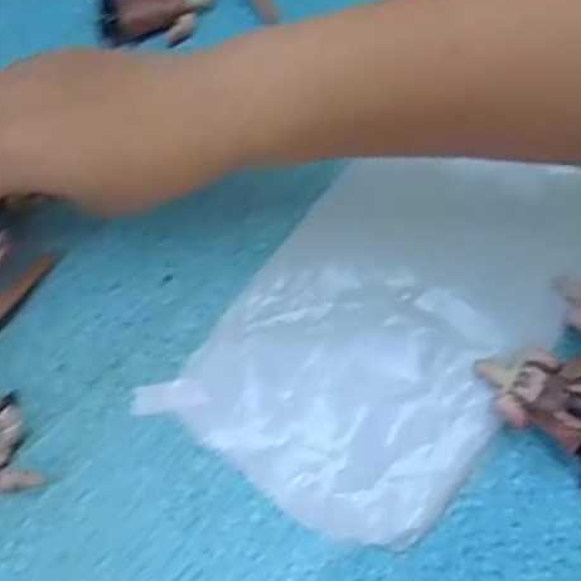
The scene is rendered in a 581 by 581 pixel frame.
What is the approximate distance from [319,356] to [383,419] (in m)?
0.037

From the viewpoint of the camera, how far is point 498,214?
0.365m

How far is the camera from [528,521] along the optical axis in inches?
12.75

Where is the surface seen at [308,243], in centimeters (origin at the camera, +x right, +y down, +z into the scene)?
(0.8, -2.1, 35.7)

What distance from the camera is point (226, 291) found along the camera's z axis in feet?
1.147

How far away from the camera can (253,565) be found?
317 millimetres

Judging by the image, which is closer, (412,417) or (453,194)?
(412,417)

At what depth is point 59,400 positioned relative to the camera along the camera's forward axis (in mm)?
335

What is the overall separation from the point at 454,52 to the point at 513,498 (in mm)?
177

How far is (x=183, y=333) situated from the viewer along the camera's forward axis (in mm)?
344

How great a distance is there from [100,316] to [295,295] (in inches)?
3.41

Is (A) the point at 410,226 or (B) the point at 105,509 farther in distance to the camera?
(A) the point at 410,226

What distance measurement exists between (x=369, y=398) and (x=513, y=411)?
0.186ft

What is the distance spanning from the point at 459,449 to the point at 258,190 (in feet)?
0.466

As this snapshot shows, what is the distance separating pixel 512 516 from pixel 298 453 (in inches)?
3.43

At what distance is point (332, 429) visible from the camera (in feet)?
1.080

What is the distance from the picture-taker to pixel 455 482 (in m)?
0.324

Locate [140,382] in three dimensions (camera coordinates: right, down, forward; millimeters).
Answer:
(-64, 39, 337)

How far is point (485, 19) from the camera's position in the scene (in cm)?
25.0

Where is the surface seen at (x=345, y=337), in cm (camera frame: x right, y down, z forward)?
(2.4, 2.0, 34.3)
